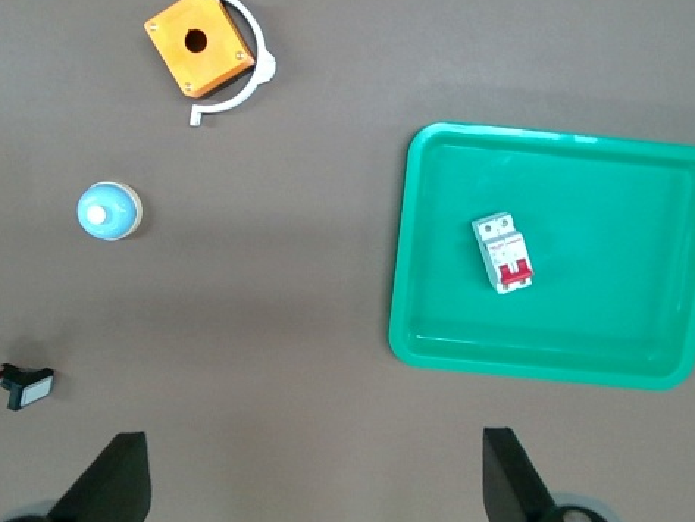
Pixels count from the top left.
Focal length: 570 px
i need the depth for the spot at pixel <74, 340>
Depth: 66.4 cm.
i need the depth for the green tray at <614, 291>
Depth: 62.5 cm.
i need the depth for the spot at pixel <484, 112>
Depth: 59.0 cm.
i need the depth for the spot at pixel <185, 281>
Depth: 64.3 cm.
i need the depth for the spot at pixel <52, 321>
Depth: 65.9 cm.
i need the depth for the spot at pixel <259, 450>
Depth: 68.4 cm.
